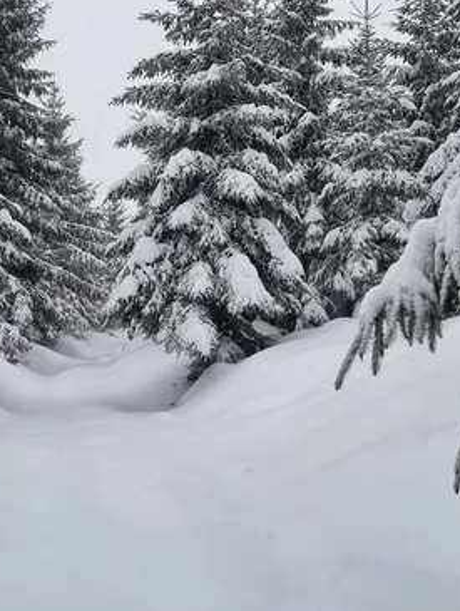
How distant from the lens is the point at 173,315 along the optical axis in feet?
44.5

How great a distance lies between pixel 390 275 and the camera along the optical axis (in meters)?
2.86

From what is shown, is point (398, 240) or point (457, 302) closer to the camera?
point (457, 302)

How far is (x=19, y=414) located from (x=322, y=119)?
39.8ft

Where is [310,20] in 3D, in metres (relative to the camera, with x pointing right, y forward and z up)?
(2.45, 19.93, 8.68)

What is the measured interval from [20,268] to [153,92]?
27.6 ft

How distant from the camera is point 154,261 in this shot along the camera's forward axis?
14023mm

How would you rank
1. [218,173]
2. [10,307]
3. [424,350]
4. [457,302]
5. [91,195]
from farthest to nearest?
1. [91,195]
2. [10,307]
3. [218,173]
4. [424,350]
5. [457,302]

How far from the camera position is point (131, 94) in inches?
583

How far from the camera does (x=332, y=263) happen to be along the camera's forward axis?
1920 centimetres

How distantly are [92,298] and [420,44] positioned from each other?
26798 mm

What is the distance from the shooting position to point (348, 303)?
20176 mm

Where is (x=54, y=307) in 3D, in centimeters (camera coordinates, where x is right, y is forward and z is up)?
(-649, 2412, -6)

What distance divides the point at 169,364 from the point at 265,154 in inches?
259

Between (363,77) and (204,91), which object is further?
(363,77)

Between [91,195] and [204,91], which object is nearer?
[204,91]

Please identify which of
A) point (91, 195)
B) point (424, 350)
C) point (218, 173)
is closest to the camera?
point (424, 350)

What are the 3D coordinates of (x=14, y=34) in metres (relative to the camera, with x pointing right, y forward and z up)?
(-6.20, 18.06, 7.81)

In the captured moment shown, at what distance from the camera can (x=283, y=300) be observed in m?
15.0

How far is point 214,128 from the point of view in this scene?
47.3 feet

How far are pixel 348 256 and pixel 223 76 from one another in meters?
6.40

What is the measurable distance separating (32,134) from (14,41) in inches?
107

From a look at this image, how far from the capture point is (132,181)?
14.3 meters
